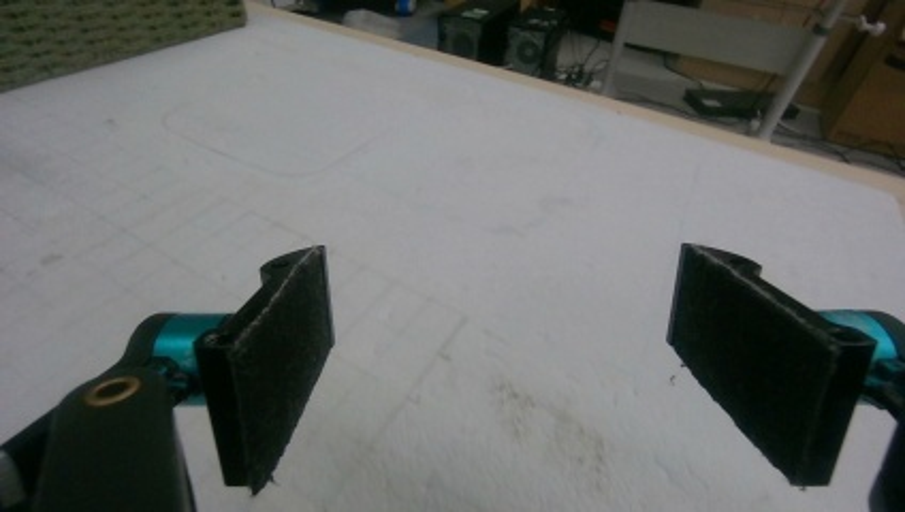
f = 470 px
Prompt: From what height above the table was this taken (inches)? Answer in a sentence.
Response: It's 6.3 inches up.

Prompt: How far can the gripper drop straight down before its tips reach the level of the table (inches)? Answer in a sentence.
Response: The tips are 3.2 inches up.

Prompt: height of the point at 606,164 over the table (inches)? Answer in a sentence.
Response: It's 0.0 inches up.

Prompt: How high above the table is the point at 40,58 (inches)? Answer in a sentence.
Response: It's 0.6 inches up.

